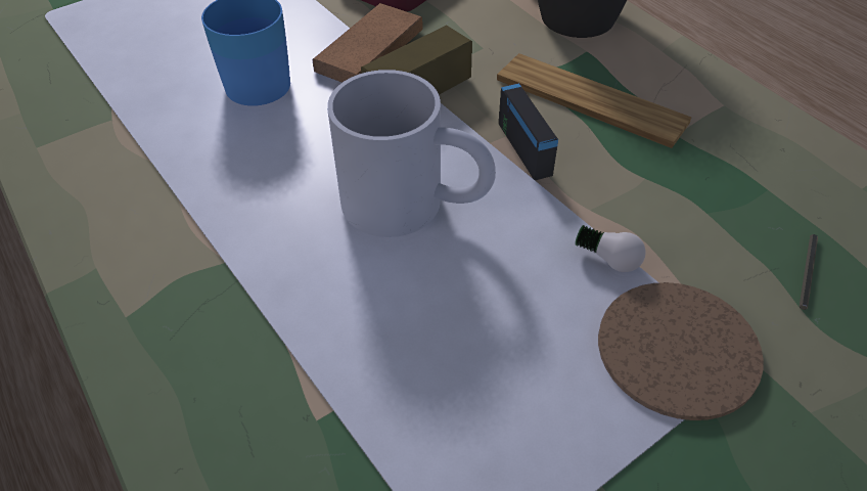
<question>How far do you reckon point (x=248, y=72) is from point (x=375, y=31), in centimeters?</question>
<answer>11.9 cm</answer>
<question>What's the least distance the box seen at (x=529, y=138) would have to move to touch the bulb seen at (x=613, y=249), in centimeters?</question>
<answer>6.1 cm</answer>
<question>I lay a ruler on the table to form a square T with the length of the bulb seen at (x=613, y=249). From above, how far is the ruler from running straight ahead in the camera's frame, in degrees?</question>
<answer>29°</answer>
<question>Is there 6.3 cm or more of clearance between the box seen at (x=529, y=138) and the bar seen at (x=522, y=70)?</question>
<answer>No</answer>
